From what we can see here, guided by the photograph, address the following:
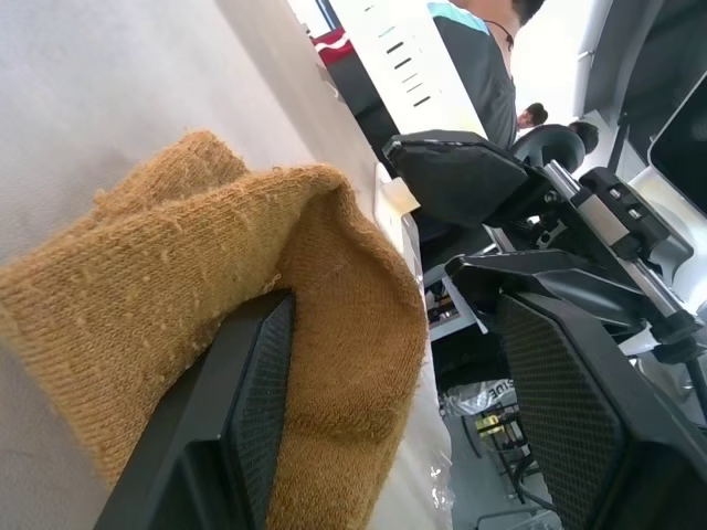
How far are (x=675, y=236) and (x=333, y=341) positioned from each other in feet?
0.357

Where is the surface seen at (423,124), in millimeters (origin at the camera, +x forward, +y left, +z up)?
(297, -47, 98)

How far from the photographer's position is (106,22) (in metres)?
0.135

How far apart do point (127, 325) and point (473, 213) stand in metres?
0.114

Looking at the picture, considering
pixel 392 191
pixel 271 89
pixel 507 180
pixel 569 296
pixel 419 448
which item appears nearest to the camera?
pixel 569 296

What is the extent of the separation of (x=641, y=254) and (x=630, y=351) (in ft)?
0.102

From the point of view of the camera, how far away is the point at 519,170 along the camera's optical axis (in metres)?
0.141

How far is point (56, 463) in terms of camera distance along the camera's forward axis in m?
0.061

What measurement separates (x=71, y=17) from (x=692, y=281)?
0.740 ft

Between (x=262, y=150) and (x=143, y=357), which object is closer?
(x=143, y=357)

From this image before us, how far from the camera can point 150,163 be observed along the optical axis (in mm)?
89

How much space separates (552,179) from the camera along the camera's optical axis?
0.493ft

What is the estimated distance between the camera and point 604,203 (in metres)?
0.140

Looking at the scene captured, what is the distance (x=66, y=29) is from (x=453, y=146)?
0.364 ft

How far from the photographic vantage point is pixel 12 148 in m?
0.081

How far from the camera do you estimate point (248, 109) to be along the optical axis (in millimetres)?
217

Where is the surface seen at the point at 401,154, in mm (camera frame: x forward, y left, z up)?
(127, -14, 33)

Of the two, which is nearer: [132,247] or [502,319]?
[132,247]

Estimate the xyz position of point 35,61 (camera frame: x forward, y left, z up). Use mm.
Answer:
(99, 74, 48)

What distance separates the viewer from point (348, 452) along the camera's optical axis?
9.1 centimetres

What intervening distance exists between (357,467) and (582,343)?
0.051 meters

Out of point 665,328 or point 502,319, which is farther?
point 665,328

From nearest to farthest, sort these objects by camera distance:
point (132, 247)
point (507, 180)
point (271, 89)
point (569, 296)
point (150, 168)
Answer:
point (132, 247) < point (150, 168) < point (569, 296) < point (507, 180) < point (271, 89)
